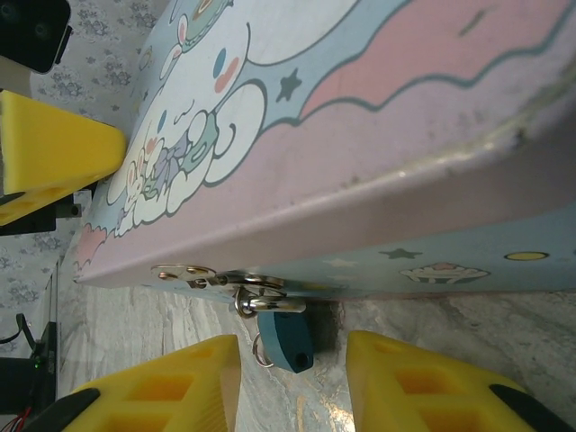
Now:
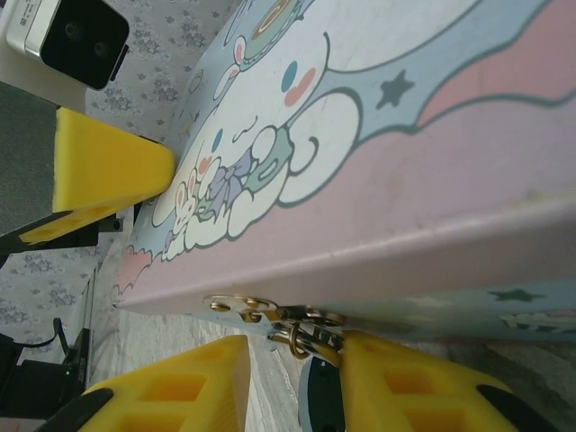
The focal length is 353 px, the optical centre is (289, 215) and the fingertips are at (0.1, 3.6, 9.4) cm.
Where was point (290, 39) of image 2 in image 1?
[222, 24]
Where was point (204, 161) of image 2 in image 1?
[151, 141]
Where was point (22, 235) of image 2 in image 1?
out of view
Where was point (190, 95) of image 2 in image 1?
[140, 73]
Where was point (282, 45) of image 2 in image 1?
[215, 30]
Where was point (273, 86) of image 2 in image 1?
[207, 71]
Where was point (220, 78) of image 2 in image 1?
[166, 57]
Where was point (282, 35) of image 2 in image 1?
[216, 19]
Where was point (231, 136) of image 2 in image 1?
[173, 118]
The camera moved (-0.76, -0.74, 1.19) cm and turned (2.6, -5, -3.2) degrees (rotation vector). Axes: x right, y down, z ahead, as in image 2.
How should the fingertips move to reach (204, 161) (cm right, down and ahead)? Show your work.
Match in image 1: (151, 141)
Lens distortion: small
With the camera's turn undone = (151, 141) rotated by (-2.6, 5, 3.2) degrees = (190, 153)
Parallax in x = 190 - 204 = -14 px
Pixels from centre = 190 - 289 = -99 px
Depth = (focal length · move right - pixels from centre · move ahead) / parallax = (353 · (-0.76) - (-99) · 1.19) / (-14) = (-268.28 - (-117.81)) / (-14) = -150.47 / (-14) = 10.7 cm
Right of the camera = (x - centre x) · depth / focal length = (204 - 289) · 10.7 / 353 = -2.6 cm
Down from the camera = (y - centre y) · depth / focal length = (161 - 215) · 10.7 / 353 = -1.6 cm
From the fingertips = (right, down, depth) - fingertips = (-2.6, -1.6, 10.7) - (0.1, 3.6, 9.4) = (-2.7, -5.2, 1.3) cm
Is that point where the fingertips would close? no
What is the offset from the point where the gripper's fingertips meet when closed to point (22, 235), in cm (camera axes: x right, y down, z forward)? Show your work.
Match in image 1: out of view, so can't triangulate
Estimated depth ≈ 10.9 cm
Right of the camera ≈ -8.4 cm
Down from the camera ≈ 0.6 cm
From the fingertips = (right, down, depth) - fingertips = (-8.4, 0.6, 10.9) - (0.1, 3.6, 9.4) = (-8.5, -3.0, 1.5) cm
Is that point where the fingertips would close? no
